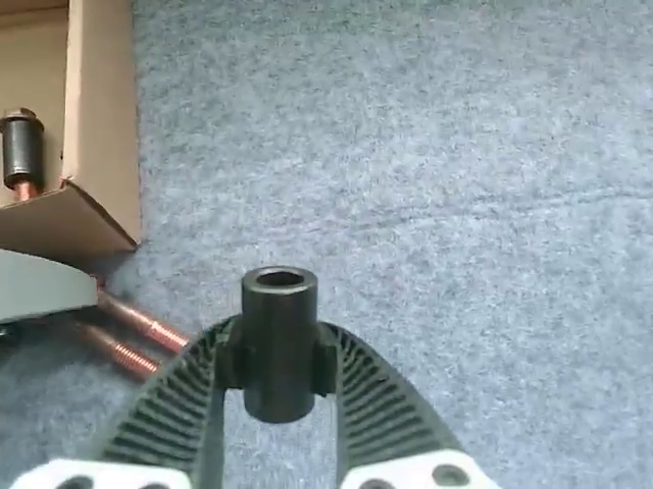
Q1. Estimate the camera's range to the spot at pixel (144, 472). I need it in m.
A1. 0.072 m

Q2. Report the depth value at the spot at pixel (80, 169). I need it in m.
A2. 0.177 m

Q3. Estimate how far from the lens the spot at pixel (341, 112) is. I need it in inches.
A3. 10.3 in

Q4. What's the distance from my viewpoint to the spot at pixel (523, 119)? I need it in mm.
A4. 257 mm

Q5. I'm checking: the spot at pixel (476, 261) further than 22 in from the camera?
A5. no

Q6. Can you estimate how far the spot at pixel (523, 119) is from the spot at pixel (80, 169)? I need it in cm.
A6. 22.3 cm

